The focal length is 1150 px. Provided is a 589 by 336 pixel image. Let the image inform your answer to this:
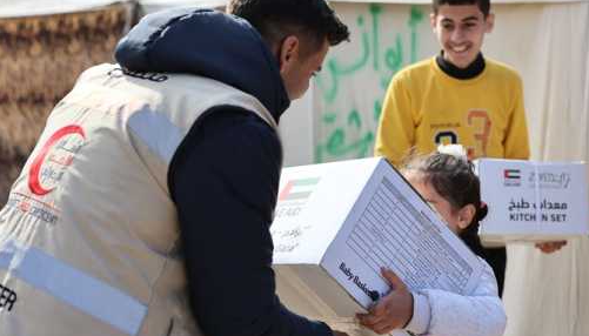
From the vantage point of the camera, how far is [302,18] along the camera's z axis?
241 cm

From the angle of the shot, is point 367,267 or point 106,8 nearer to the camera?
point 367,267

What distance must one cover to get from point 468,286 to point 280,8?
32.1 inches

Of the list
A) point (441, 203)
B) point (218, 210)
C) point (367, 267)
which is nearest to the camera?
point (218, 210)

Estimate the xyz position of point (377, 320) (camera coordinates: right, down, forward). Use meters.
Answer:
(0.18, 0.33, 2.46)

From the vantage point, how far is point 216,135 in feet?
6.72

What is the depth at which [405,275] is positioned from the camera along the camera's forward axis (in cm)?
256

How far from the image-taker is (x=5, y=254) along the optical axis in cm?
218

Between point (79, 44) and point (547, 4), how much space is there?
12.5ft

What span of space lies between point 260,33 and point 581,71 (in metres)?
3.61

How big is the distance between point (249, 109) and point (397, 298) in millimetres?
626

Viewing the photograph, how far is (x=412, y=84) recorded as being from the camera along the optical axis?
4551 mm

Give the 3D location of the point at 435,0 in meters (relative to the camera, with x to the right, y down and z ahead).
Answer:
(0.57, -0.67, 4.63)

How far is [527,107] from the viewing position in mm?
5868

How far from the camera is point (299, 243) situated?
2488mm

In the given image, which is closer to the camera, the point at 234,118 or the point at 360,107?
the point at 234,118

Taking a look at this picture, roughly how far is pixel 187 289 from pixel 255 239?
0.18m

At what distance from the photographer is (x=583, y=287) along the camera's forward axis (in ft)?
18.6

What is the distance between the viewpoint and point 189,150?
205cm

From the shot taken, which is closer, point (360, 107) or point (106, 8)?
point (360, 107)

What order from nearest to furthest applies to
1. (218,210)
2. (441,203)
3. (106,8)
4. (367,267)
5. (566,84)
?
1. (218,210)
2. (367,267)
3. (441,203)
4. (566,84)
5. (106,8)

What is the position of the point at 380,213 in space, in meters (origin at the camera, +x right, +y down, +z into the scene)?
(0.19, 0.10, 2.51)

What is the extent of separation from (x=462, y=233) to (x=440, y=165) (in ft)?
0.96
